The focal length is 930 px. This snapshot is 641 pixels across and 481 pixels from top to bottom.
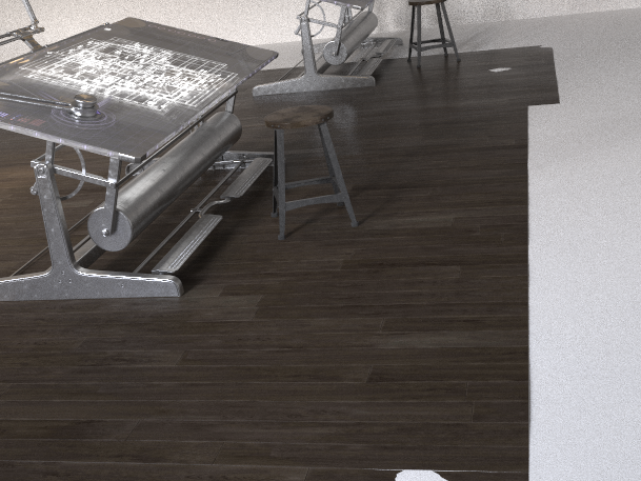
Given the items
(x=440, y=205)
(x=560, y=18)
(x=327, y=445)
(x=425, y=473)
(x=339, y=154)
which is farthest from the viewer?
(x=560, y=18)

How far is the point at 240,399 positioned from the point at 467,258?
1.23 meters

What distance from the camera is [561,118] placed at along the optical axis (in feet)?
18.1

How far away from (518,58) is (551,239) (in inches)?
153

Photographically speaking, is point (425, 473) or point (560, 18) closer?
point (425, 473)

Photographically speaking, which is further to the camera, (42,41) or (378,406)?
(42,41)

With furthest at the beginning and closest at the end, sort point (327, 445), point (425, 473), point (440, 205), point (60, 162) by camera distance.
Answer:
point (60, 162)
point (440, 205)
point (327, 445)
point (425, 473)

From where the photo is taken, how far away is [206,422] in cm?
281

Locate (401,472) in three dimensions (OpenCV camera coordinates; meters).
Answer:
(0.21, 0.60, 2.48)

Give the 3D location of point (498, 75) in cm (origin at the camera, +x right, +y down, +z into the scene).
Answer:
(132, -122, 684)

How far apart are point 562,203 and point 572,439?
1837mm

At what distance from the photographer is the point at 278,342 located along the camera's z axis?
3.24 metres

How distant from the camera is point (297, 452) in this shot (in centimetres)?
262

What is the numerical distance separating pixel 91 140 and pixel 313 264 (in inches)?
40.9

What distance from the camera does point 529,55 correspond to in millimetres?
7392

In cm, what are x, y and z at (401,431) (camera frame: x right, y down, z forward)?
(23, 53, 265)

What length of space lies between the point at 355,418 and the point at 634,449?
0.76m

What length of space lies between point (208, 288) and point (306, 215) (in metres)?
0.85

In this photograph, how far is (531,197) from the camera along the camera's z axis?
14.1ft

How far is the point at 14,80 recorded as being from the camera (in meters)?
3.89

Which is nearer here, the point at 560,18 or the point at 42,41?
the point at 560,18

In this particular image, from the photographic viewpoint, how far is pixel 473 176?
468 cm

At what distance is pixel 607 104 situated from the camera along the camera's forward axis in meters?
5.66
